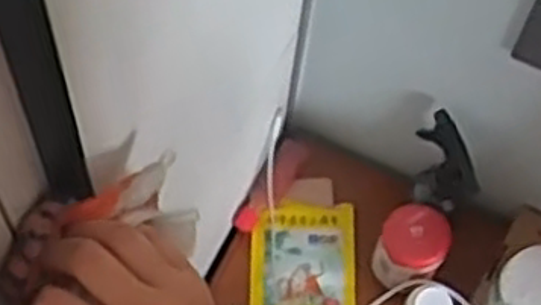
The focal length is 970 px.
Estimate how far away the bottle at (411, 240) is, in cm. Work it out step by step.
Edge pixels: (412, 202), (412, 280)
Actual size ≈ 8.2 cm
Size in the image = 280 − 202 = 78 px
Depth = focal length × actual size ÷ size in the image = 970 × 8.2 ÷ 78 = 102.0 cm
